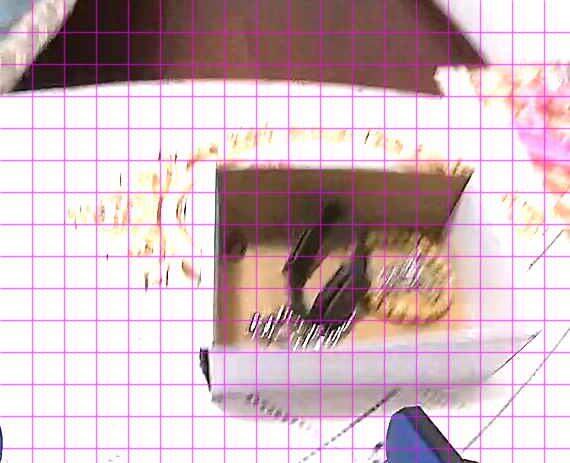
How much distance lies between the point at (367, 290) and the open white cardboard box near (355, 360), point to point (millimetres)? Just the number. 87
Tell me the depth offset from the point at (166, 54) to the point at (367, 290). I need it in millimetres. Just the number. -1000
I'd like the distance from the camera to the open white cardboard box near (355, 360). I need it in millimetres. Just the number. 227
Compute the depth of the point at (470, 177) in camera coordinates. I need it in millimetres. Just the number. 301
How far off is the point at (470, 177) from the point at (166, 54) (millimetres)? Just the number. 1214
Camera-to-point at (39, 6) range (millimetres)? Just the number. 599
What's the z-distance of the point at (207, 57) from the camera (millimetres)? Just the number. 1313
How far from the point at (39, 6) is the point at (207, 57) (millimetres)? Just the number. 747
